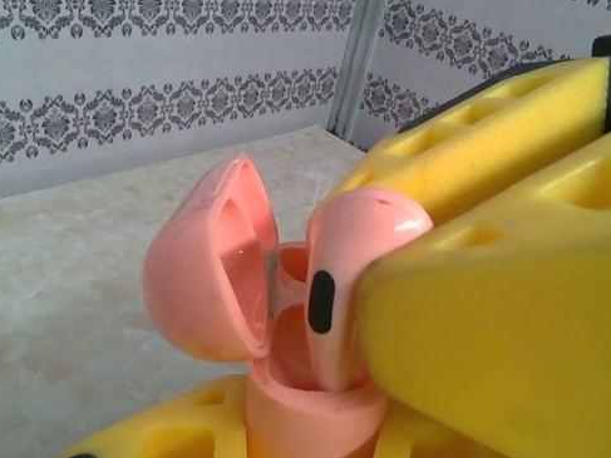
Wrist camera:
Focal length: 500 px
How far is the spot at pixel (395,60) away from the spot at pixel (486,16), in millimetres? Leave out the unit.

168

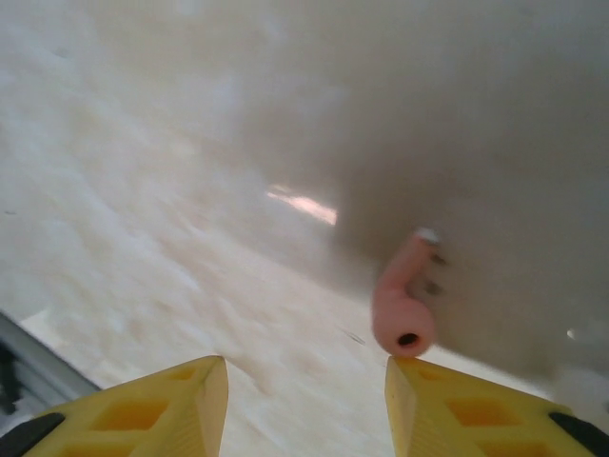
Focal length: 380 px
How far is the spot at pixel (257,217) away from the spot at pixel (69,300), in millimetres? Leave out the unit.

137

